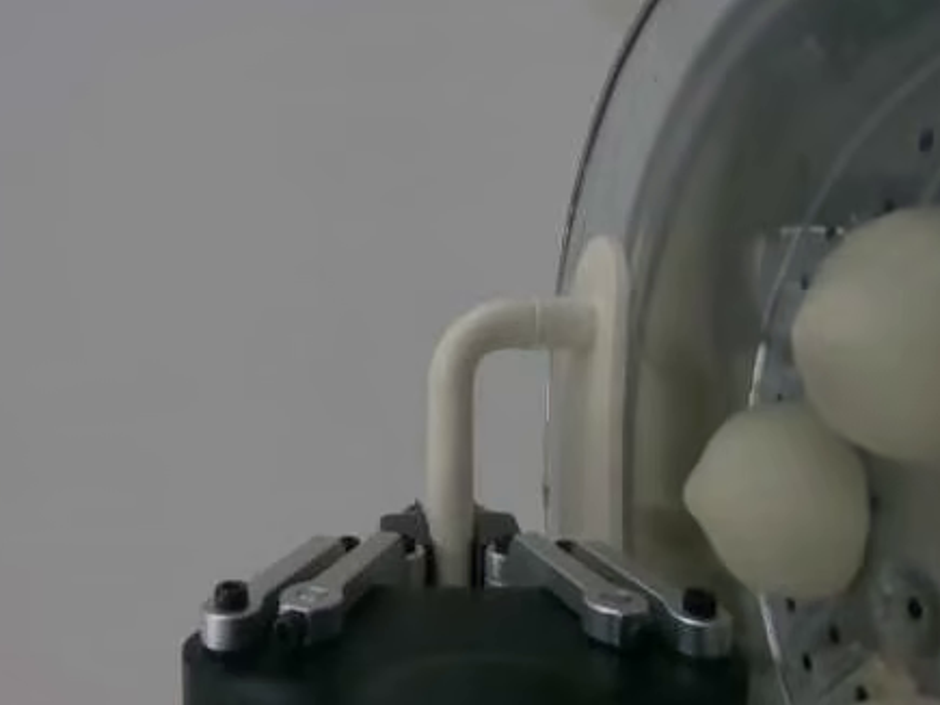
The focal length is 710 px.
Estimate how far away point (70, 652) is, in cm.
53.1
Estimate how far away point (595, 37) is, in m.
0.56
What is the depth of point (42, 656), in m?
0.53
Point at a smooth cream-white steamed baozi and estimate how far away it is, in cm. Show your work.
Pixel: (928, 334)
Opposite edges: (928, 206), (928, 466)
Size in pixels = 466 − 206 = 260 px
Real size ≈ 7.6 cm
Distance from the camera = focal length × real size / size in pixels = 710 × 7.6 / 260 = 20.8 cm
